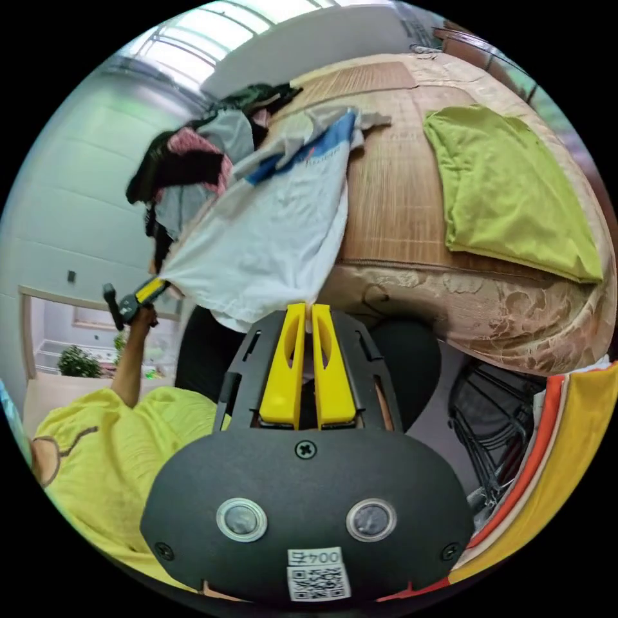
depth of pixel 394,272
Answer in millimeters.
About 273 millimetres.
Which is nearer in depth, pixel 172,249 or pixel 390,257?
Pixel 390,257.
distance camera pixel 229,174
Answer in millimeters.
About 542 millimetres.
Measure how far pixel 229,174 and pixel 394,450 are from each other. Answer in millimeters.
About 844 millimetres.
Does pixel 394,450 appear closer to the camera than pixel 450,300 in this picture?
Yes.
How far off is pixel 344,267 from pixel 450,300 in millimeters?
About 191 millimetres.
